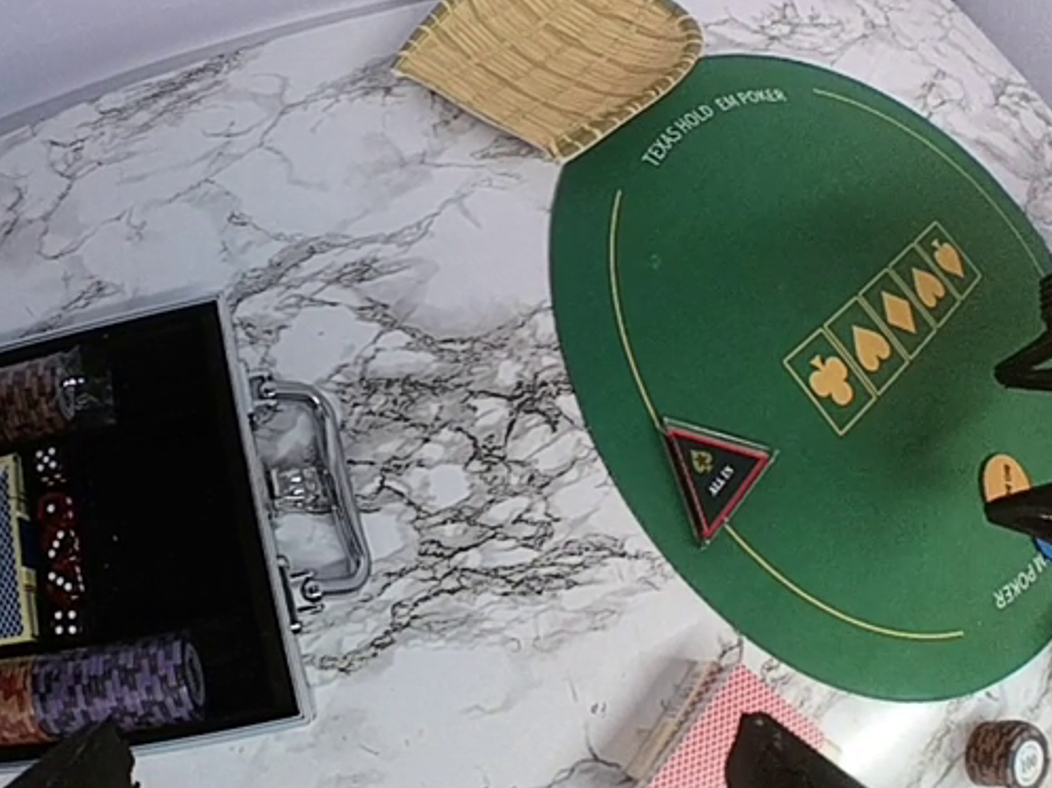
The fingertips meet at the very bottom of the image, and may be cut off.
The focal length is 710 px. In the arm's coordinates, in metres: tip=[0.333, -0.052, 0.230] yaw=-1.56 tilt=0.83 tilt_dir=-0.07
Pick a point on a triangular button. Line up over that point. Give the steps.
Triangular button: at (719, 467)
Going straight down, the gripper lands at: (391, 710)
Gap right in the image ≈ 0.169 m
Gap up in the image ≈ 0.111 m
Image right, in the arm's axes = (cos(yaw), sin(yaw)) = (cos(-1.56), sin(-1.56)) = (0.011, -1.000)
Image up, in the arm's axes = (-sin(yaw), cos(yaw)) = (1.000, 0.011)
Move = gap right × image right + gap up × image up = 0.169 × (0.011, -1.000) + 0.111 × (1.000, 0.011) = (0.113, -0.168) m
Goal = tip + move = (0.333, -0.052) + (0.113, -0.168) = (0.446, -0.220) m
Distance to move = √(0.113² + (-0.168)²) = 0.202 m
Already lined up (within 0.02 m)? 0.202 ≥ 0.02, so no
